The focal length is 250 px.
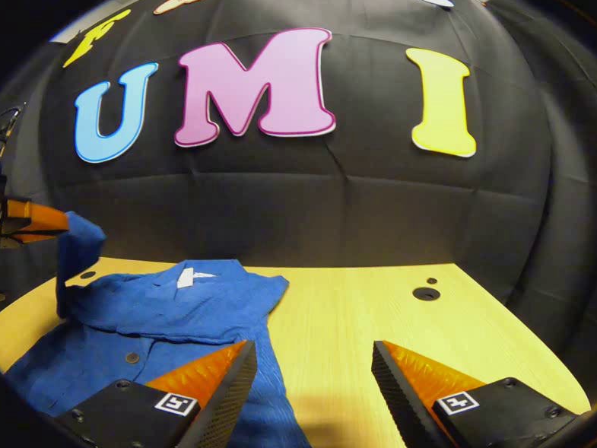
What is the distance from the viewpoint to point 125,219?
56.3 centimetres

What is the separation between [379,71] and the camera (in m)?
0.382

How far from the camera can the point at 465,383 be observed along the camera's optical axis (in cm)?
6.4

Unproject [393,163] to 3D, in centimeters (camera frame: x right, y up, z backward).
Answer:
(18.7, 13.9, -44.8)

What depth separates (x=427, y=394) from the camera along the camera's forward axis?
65mm

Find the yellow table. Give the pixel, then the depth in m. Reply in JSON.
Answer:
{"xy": [355, 319], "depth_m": 0.334}

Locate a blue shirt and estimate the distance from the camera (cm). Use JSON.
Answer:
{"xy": [165, 319], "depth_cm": 32.5}

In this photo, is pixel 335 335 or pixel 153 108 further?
pixel 153 108

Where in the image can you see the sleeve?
(74, 258)

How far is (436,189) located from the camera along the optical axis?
1.497ft

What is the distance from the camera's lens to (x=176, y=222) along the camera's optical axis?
54.9 centimetres

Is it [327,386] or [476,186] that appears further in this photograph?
[476,186]

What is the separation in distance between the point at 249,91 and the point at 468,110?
468 millimetres

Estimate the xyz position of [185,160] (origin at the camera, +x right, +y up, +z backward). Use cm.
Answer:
(-25.2, 16.5, -48.7)

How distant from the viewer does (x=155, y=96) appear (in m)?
0.435

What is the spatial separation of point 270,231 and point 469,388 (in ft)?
1.622

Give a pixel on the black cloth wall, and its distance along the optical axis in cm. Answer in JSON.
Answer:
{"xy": [317, 204], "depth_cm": 49.6}

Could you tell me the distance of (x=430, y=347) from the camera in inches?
9.60

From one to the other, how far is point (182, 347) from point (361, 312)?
277mm

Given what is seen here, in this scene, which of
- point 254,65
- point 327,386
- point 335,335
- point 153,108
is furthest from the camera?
point 153,108

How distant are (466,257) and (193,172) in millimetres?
693
